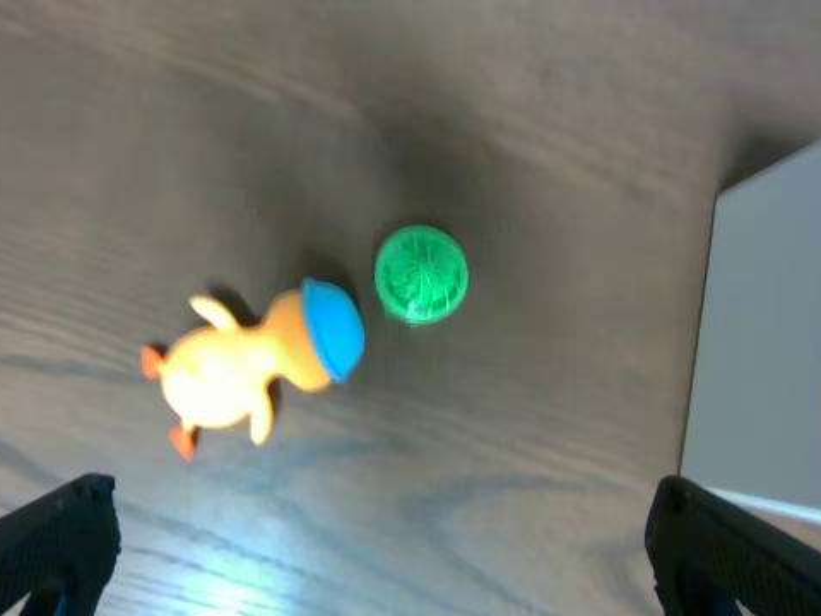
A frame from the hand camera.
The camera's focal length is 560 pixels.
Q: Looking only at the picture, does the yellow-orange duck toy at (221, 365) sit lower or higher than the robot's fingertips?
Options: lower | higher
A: higher
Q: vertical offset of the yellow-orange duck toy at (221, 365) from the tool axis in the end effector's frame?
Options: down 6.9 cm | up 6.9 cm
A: down 6.9 cm
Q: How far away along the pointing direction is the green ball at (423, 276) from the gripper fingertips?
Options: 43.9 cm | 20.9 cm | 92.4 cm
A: 20.9 cm
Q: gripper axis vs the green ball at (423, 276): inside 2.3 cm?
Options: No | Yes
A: No
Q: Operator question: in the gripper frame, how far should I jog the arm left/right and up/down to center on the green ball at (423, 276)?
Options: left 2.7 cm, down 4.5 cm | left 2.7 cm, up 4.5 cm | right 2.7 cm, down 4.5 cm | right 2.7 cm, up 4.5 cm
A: right 2.7 cm, down 4.5 cm
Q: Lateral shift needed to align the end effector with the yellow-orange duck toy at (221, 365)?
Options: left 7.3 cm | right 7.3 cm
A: left 7.3 cm
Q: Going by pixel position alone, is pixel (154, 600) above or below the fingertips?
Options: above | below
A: below
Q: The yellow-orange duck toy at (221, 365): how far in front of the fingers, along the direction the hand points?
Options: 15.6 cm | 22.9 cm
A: 15.6 cm
